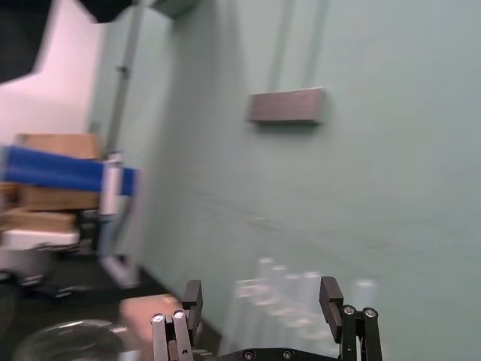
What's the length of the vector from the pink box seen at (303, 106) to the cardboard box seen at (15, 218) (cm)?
153.5 cm
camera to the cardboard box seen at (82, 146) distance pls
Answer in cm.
163.9 cm
